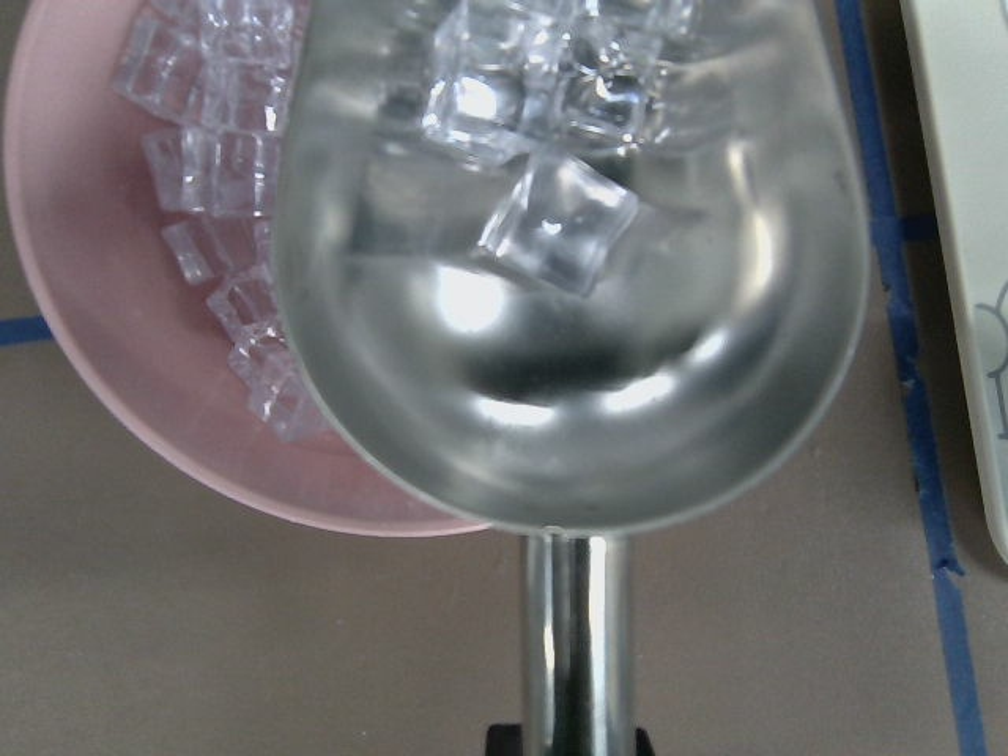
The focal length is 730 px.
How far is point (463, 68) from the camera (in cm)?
13.5
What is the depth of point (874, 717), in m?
0.269
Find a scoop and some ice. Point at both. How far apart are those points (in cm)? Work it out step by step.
Scoop: pixel (583, 421), depth ≈ 12.3 cm
Ice: pixel (555, 232), depth ≈ 13.5 cm
Difference in the image plane ≈ 3.4 cm
Depth difference = 13.5 − 12.3 = 1.2 cm
Distance = √(difference in the image plane² + depth difference²) = √(3.4² + 1.2²) = 3.6 cm
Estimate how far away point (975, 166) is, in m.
0.282
